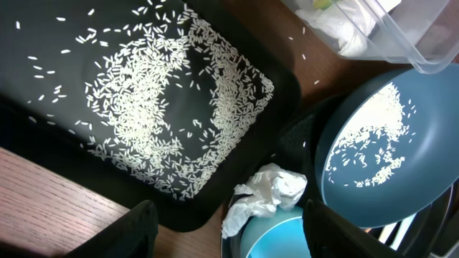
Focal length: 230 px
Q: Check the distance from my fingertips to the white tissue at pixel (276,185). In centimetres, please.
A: 16.2
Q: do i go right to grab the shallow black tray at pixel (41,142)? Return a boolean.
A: False
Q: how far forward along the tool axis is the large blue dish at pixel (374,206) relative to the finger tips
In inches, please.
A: 6.3
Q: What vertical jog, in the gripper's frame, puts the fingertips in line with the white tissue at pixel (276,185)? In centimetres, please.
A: down: 9.0
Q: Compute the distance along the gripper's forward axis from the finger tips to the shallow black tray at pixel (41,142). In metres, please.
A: 0.101
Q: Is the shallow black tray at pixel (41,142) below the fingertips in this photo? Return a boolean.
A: False
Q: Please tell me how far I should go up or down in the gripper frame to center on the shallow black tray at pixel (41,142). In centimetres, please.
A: down: 2.5
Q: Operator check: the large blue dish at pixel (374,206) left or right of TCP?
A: right
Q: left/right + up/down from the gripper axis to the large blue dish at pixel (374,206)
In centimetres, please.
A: right: 18.9 and down: 15.3
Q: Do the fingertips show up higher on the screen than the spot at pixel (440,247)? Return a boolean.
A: True
